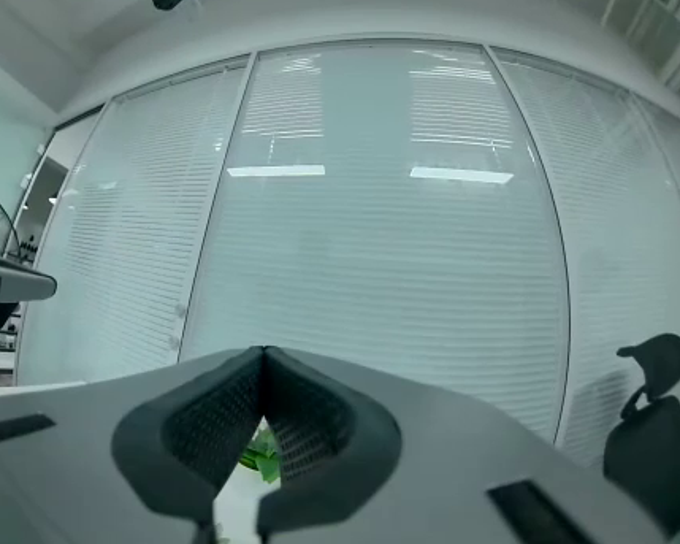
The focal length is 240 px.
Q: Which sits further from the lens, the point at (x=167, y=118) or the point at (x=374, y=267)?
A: point at (x=167, y=118)
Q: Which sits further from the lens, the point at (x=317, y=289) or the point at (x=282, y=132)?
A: point at (x=282, y=132)
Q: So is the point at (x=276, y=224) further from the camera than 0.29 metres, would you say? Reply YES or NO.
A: YES
